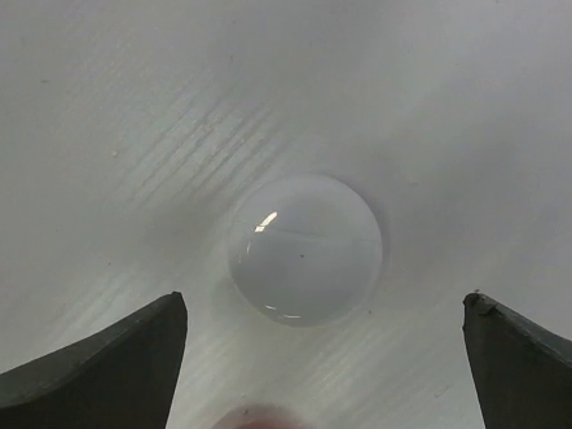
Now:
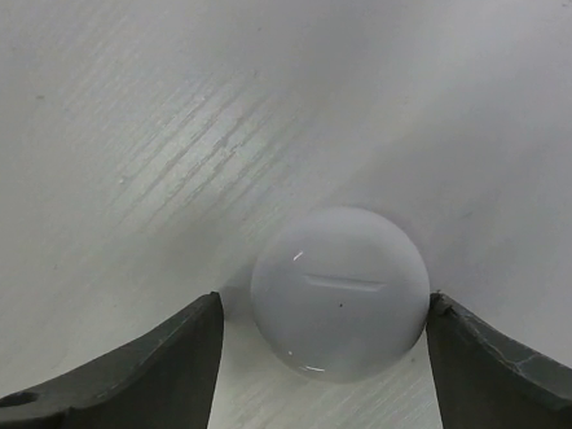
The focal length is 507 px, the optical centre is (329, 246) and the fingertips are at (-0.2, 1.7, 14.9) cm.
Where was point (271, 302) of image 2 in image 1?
[238, 251]
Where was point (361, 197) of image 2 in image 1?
[325, 168]
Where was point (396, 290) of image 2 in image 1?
[352, 246]
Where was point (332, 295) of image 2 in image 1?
[293, 247]
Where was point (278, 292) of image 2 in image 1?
[246, 244]
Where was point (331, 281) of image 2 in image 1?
[293, 235]
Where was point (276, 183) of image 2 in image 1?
[250, 154]
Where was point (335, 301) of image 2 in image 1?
[297, 252]
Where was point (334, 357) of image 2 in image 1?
[300, 303]
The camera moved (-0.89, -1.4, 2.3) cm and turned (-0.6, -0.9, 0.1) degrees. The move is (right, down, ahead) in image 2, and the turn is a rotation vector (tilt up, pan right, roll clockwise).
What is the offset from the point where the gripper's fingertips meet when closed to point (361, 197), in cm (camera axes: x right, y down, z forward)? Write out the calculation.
Match in image 1: (325, 168)
Lens distortion: small
With the camera's turn undone = (325, 168) rotated by (0.6, 0.9, -0.1) degrees = (333, 163)
Parallax in y = 163 - 197 = -34 px
Pixels from centre = 163 - 246 = -83 px
Depth = (focal length * move down - pixels from centre * move ahead) / parallax = (507 * (-1.4) - (-83) * 2.3) / (-34) = (-709.8 - (-190.9)) / (-34) = -518.9 / (-34) = 15.3 cm
Right of the camera = (x - centre x) * depth / focal length = (361 - 329) * 15.3 / 507 = 1.0 cm
Down from the camera = (y - centre y) * depth / focal length = (197 - 246) * 15.3 / 507 = -1.5 cm
From the fingertips = (right, down, depth) - fingertips = (1.0, -1.5, 15.3) - (-0.2, 1.7, 14.9) = (1.2, -3.2, 0.4) cm
Would closing now pinch that exact spot? no
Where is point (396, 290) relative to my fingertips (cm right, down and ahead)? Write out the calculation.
Match in image 1: (352, 246)
Lens distortion: small
With the camera's turn undone = (352, 246) rotated by (0.6, 0.9, -0.1) degrees = (360, 241)
Parallax in y = 241 - 290 = -49 px
Pixels from centre = 241 - 246 = -5 px
Depth = (focal length * move down - pixels from centre * move ahead) / parallax = (507 * (-1.4) - (-5) * 2.3) / (-49) = (-709.8 - (-11.5)) / (-49) = -698.3 / (-49) = 14.3 cm
Right of the camera = (x - centre x) * depth / focal length = (396 - 329) * 14.3 / 507 = 1.9 cm
Down from the camera = (y - centre y) * depth / focal length = (290 - 246) * 14.3 / 507 = 1.2 cm
From the fingertips = (right, down, depth) - fingertips = (1.9, 1.2, 14.3) - (-0.2, 1.7, 14.9) = (2.1, -0.5, -0.6) cm
Would closing now pinch that exact spot? maybe
